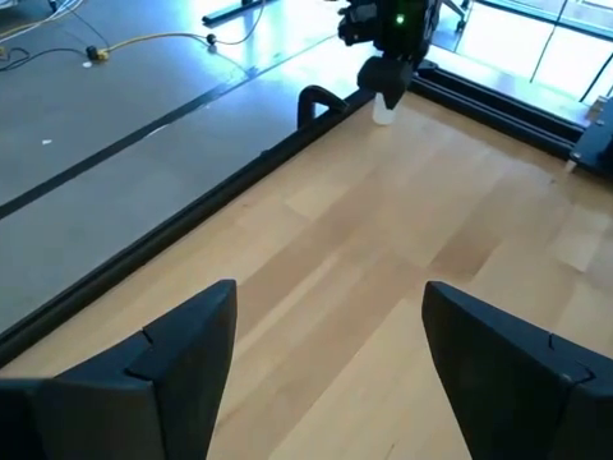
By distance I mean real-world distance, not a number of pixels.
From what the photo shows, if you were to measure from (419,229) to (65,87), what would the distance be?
233.4 cm

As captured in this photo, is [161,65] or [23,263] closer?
[23,263]

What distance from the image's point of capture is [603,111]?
0.649 meters

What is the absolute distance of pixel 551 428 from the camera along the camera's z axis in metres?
0.063

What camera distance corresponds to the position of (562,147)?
0.614 metres

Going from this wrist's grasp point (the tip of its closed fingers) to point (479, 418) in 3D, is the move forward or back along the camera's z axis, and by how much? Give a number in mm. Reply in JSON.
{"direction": "back", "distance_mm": 29}

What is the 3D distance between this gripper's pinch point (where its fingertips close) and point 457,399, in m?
0.037

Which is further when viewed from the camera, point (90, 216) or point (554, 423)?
point (90, 216)

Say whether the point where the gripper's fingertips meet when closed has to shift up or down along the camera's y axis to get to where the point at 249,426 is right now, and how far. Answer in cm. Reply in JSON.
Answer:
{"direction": "down", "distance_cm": 15.3}

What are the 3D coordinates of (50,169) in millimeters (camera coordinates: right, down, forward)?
(-1122, -266, 1762)

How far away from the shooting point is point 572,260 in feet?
1.643

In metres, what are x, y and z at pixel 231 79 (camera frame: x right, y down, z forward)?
(-0.421, -0.841, 2.308)

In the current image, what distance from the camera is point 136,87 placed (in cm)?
220.8

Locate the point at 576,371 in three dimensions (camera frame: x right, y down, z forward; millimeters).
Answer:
(41, 22, 64)

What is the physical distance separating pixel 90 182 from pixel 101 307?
1.500 metres

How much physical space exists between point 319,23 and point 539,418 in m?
3.098

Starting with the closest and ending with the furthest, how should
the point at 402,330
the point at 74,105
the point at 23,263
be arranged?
the point at 402,330
the point at 23,263
the point at 74,105

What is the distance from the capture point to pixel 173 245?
48.2 cm

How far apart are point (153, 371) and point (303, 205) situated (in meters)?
0.480

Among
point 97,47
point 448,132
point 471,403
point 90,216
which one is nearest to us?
point 471,403

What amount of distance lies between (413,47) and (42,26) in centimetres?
300.5

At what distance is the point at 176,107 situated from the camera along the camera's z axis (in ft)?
6.909

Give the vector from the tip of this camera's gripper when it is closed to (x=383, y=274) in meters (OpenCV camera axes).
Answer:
(0.081, 0.030, 0.363)

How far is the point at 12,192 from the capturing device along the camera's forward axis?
1664mm

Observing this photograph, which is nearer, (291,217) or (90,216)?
(291,217)

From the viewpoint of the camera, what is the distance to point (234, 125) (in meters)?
2.037

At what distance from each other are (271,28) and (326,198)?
254.9 centimetres
